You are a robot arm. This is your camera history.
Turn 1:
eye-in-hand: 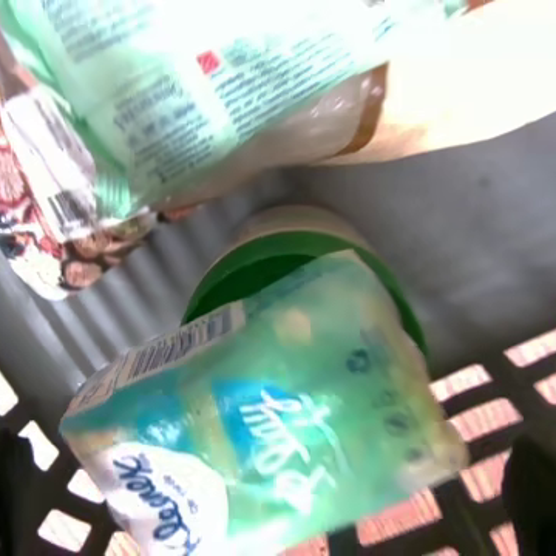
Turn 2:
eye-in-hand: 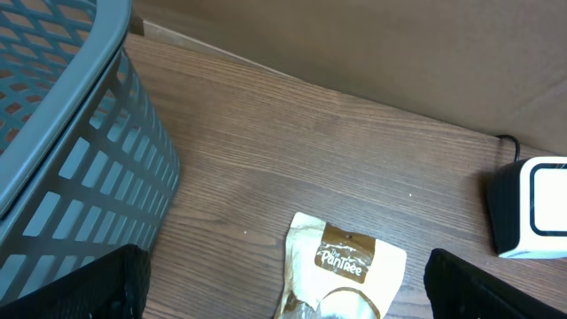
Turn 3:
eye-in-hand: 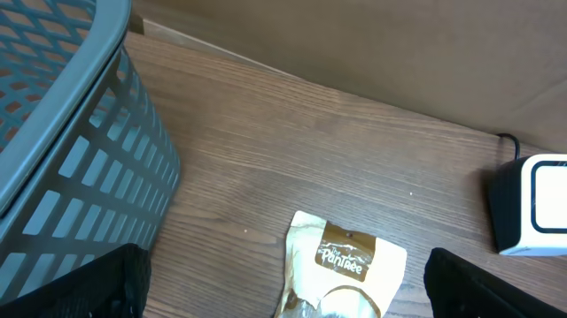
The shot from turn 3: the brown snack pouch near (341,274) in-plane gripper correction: Right by 2.8 in / down by 8.3 in
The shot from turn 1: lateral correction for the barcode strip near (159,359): Left by 0.9 in
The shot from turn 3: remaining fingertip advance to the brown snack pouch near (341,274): 7.2 in
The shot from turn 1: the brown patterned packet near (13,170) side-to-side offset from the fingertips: Left by 3.5 in
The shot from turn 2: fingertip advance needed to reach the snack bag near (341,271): 7.4 in
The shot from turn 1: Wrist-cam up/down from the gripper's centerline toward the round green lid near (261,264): Up
